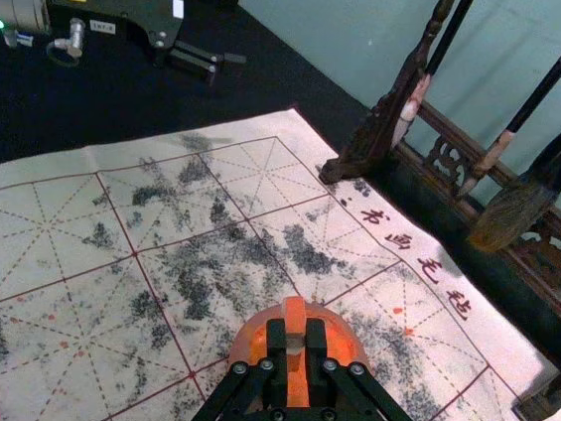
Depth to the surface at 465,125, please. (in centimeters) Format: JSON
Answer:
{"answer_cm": 43.2}
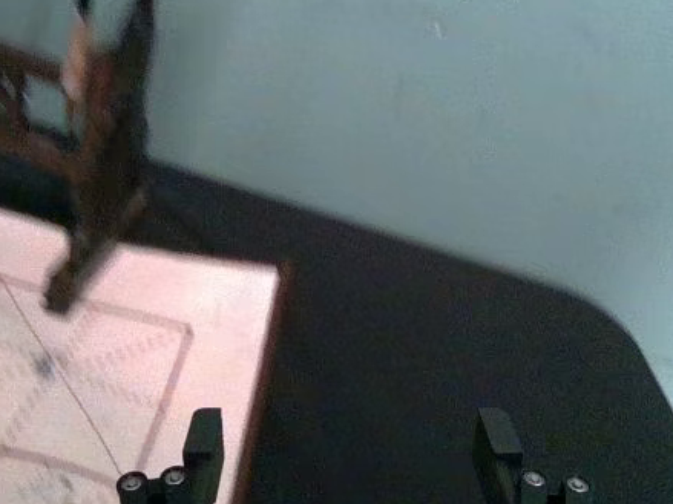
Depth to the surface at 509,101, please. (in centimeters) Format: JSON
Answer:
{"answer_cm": 40.8}
